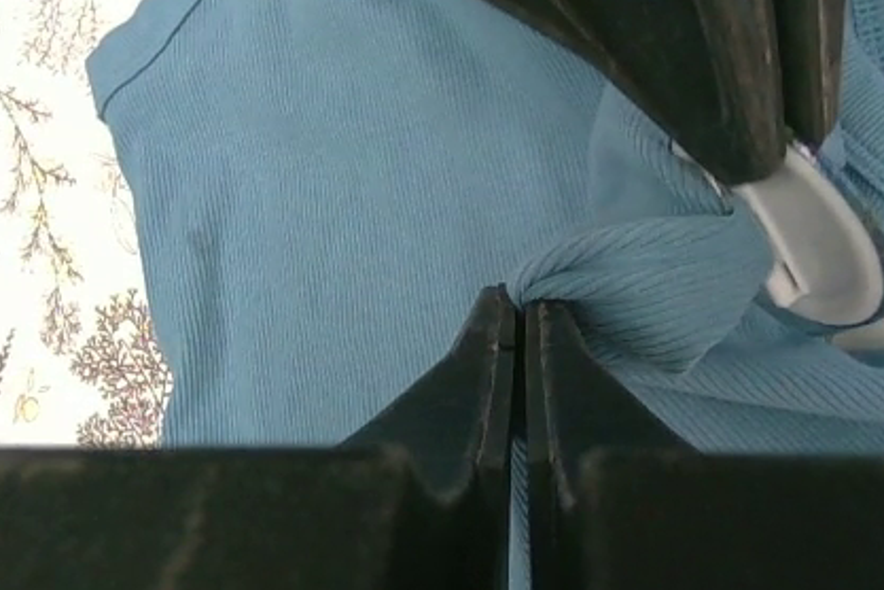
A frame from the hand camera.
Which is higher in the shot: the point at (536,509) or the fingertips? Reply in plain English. The fingertips are higher in the shot.
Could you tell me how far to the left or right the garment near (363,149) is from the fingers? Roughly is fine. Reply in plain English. The horizontal offset in the image from the tool tip to the garment near (363,149) is 2 inches to the left.
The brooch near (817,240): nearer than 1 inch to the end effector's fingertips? nope
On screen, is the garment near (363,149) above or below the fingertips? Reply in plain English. In the photo, the garment near (363,149) is above the fingertips.
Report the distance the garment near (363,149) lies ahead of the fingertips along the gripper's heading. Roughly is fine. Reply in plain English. The axial distance from the jaws to the garment near (363,149) is 3 inches.
